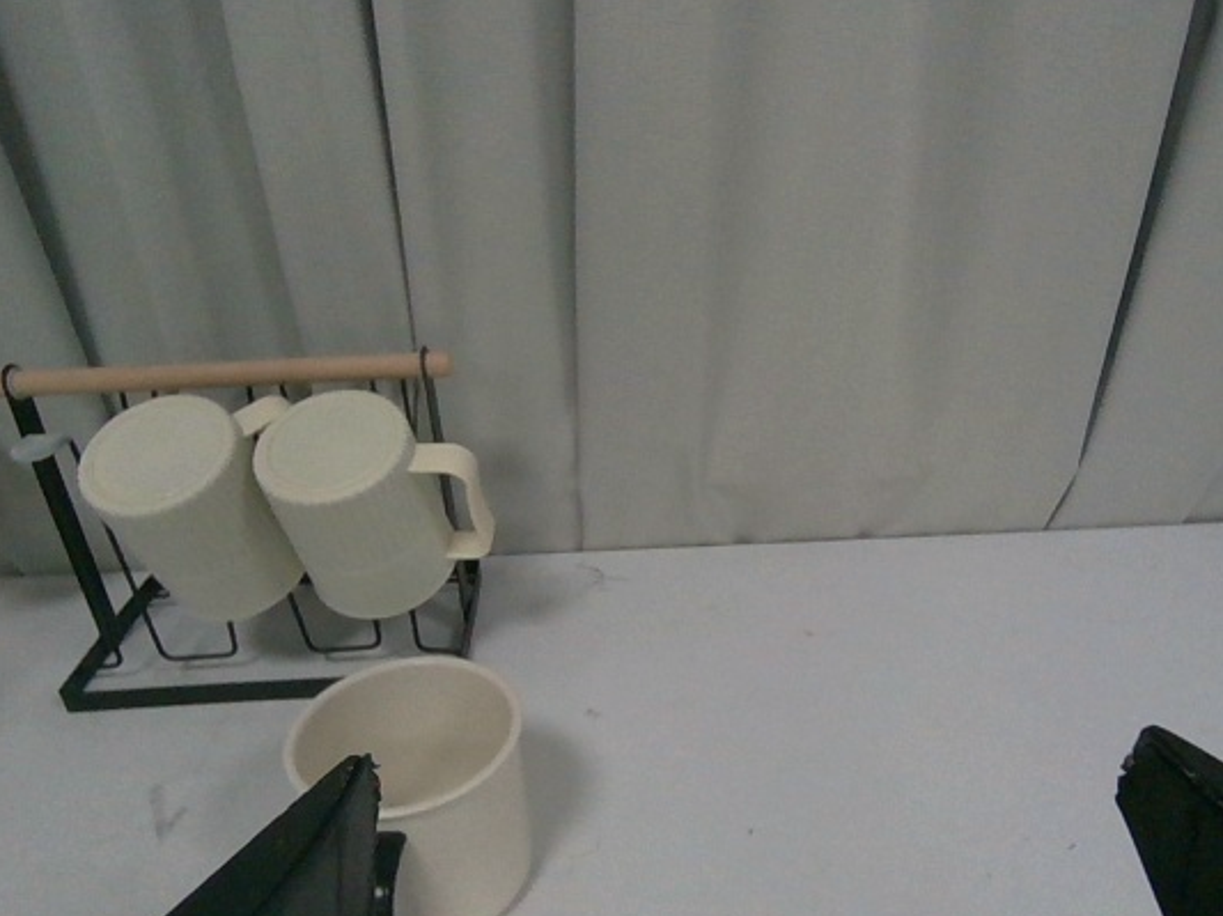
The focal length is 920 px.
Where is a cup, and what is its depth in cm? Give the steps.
Position in the image: (437, 717)
Endpoints: (356, 676), (517, 893)
Span in the image = √((517 − 356)² + (893 − 676)²) = 270 px
Actual span ≈ 11.8 cm
Distance from the camera = focal length × actual span / span in the image = 920 × 11.8 / 270 = 40.2 cm
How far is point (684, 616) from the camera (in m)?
0.591
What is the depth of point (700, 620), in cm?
58.8
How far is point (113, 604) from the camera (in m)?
0.577
